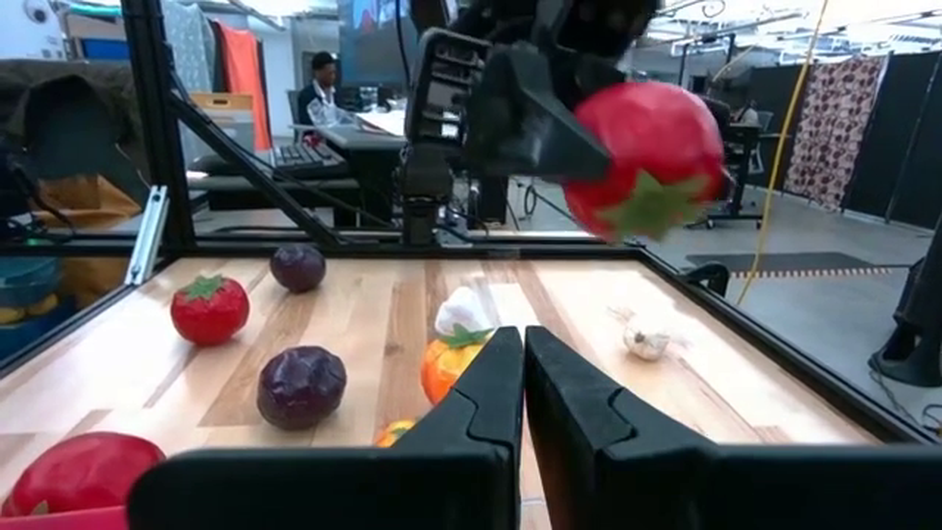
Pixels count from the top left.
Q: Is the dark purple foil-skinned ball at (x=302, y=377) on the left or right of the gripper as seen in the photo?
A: Should be left.
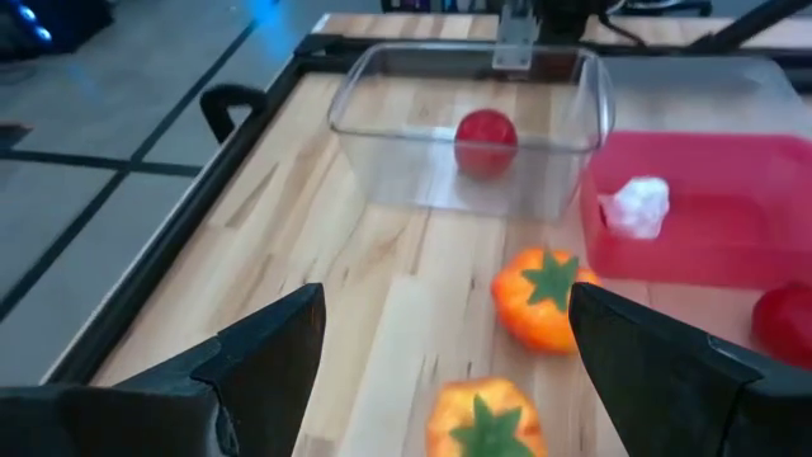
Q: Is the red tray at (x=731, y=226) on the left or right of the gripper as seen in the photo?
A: Should be right.
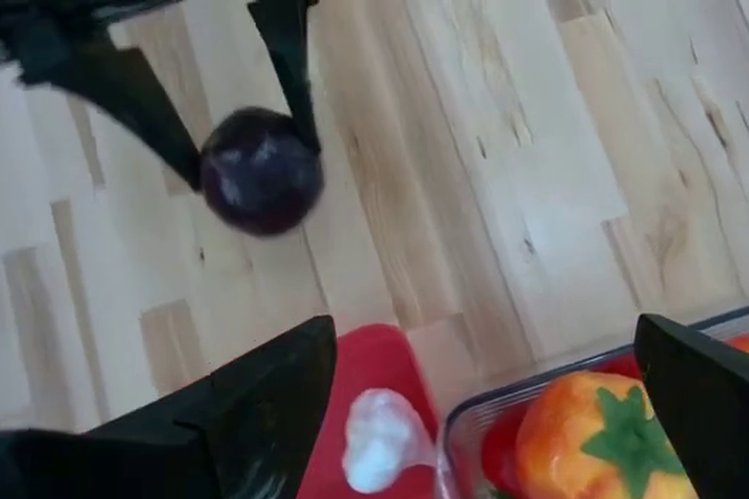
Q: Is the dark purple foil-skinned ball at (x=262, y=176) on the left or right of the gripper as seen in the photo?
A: Should be left.
